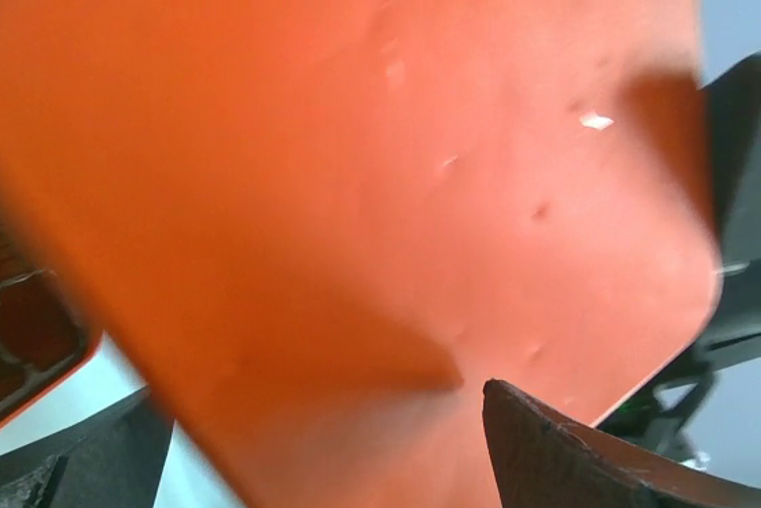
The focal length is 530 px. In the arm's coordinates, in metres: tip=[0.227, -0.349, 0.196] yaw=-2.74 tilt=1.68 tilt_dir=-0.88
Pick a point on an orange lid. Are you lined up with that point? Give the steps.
Orange lid: at (335, 211)
Where the gripper would land if it went straight down: (323, 391)
Offset right in the image ≈ -0.049 m (as if seen from straight overhead; perspective puts the point's pixel right of the landing spot)
Offset up in the image ≈ -0.003 m
Image right, in the arm's axes = (cos(yaw), sin(yaw)) = (cos(-2.74), sin(-2.74)) = (-0.920, -0.391)
Image up, in the arm's axes = (-sin(yaw), cos(yaw)) = (0.391, -0.920)
Move = offset right × image right + offset up × image up = -0.049 × (-0.920, -0.391) + (-0.003) × (0.391, -0.920) = (0.044, 0.022) m
Target = tip + move = (0.227, -0.349) + (0.044, 0.022) = (0.271, -0.327) m
Length of the move = √(0.044² + 0.022²) = 0.049 m
Lined up (within 0.02 m)? 0.049 ≥ 0.02, so no
